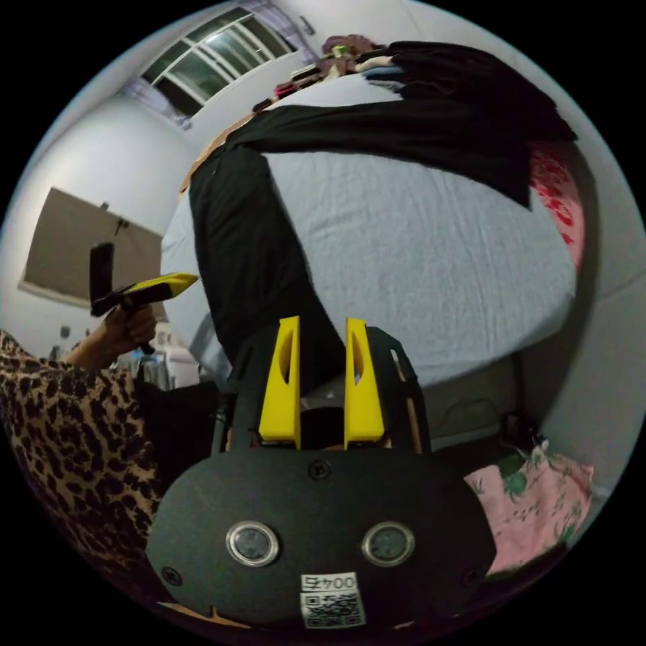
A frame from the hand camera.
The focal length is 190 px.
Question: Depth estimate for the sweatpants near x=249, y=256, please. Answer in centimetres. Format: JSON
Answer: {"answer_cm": 29.4}

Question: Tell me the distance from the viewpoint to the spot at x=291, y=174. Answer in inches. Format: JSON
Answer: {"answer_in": 12.2}

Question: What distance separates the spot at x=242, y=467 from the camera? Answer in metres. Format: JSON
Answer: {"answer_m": 0.044}

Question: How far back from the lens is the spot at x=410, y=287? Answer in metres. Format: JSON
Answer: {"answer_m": 0.200}

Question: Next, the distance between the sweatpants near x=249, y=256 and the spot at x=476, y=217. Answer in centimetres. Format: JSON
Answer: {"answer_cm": 35.1}

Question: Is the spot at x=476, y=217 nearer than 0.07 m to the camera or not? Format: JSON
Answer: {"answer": false}

